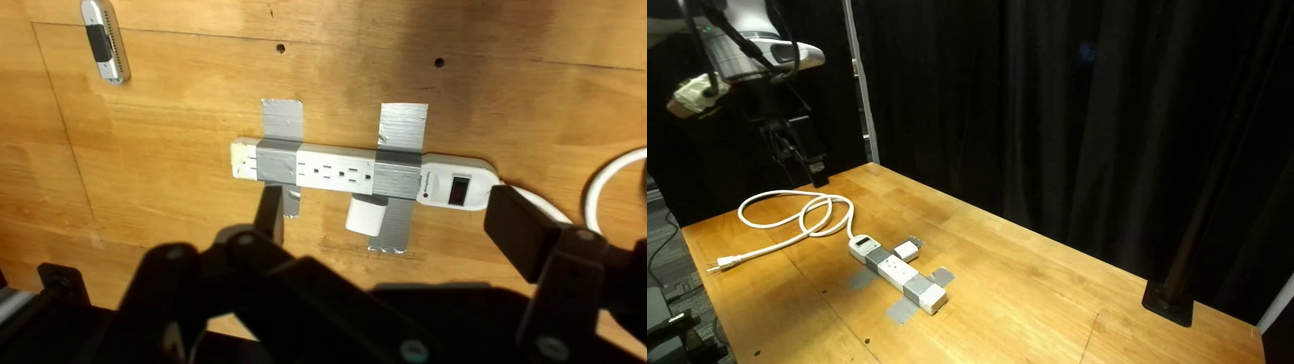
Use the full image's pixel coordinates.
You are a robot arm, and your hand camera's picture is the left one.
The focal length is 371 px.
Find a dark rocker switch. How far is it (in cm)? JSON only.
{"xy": [459, 189], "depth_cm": 37.4}
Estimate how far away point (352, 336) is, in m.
0.069
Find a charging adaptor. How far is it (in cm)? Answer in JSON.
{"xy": [364, 215], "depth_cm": 41.9}
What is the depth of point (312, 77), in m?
0.390
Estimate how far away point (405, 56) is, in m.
0.361
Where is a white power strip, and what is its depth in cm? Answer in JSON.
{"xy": [332, 168], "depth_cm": 40.1}
